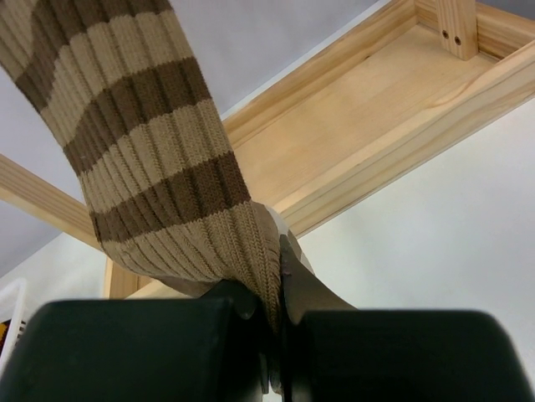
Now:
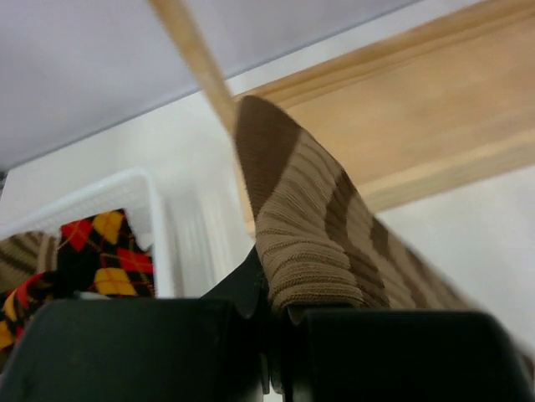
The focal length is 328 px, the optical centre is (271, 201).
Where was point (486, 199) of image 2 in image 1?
[312, 250]
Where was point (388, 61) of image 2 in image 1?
[245, 131]
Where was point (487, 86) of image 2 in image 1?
[324, 134]
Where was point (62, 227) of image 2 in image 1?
out of view
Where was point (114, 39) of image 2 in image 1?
[34, 166]
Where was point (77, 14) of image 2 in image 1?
out of view
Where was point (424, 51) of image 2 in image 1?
[275, 114]
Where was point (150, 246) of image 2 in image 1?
hidden
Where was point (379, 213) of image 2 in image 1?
hidden
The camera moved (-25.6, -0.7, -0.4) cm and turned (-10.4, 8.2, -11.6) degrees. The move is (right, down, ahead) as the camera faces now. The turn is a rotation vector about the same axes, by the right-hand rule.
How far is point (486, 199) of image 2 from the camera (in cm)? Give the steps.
Match in image 1: (312, 250)
Lens distortion: small
Corrected for the turn = (312, 250) rotated by (10.4, -8.2, 11.6) degrees = (260, 193)
Shift in x = 260 - 486 = -226 px
Pixels from centre = 260 - 271 = -11 px
Depth = (focal length * move right - pixels from centre * move ahead) / shift = (328 * (-25.6) - (-11) * (-0.4)) / (-226) = (-8396.8 - 4.4) / (-226) = -8401.2 / (-226) = 37.2 cm
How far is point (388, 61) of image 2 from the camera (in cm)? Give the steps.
Match in image 1: (245, 131)
Lens distortion: small
Corrected for the turn = (245, 131) rotated by (10.4, -8.2, 11.6) degrees = (216, 55)
Shift in x = 216 - 388 = -172 px
Pixels from centre = 216 - 271 = -55 px
Depth = (focal length * move right - pixels from centre * move ahead) / shift = (328 * (-25.6) - (-55) * (-0.4)) / (-172) = (-8396.8 - 22) / (-172) = -8418.8 / (-172) = 48.9 cm
